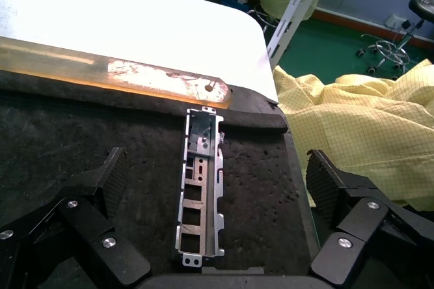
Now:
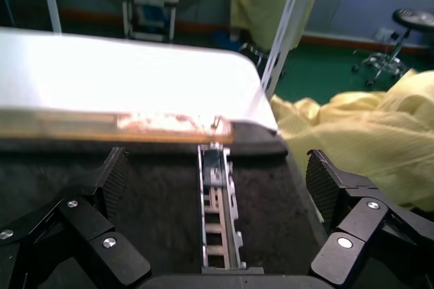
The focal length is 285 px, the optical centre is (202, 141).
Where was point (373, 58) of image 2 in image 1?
[379, 45]
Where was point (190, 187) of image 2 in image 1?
[172, 153]
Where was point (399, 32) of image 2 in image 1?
[412, 21]
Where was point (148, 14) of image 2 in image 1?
out of view
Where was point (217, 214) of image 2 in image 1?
[198, 187]
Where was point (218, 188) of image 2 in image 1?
[204, 159]
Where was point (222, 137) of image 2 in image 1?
[217, 101]
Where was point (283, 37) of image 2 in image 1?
[300, 0]
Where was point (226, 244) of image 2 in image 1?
[205, 223]
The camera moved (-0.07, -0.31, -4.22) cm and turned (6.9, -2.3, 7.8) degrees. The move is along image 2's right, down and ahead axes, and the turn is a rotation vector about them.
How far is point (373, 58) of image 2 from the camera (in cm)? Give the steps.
Match in image 1: (379, 45)
Lens distortion: small
Without the rotation = (379, 45) rotated by (-6.9, 2.3, -7.8) degrees = (376, 57)
Shift in x = 376 - 373 = 3 px, too small to triangulate
Depth by eye ≈ 246.3 cm
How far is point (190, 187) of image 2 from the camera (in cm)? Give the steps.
Match in image 1: (172, 153)
Lens distortion: small
Without the rotation = (172, 153) rotated by (-6.9, 2.3, -7.8) degrees = (187, 191)
Shift in y = 191 - 187 = 4 px, too small to triangulate
Depth by eye ≈ 29.4 cm
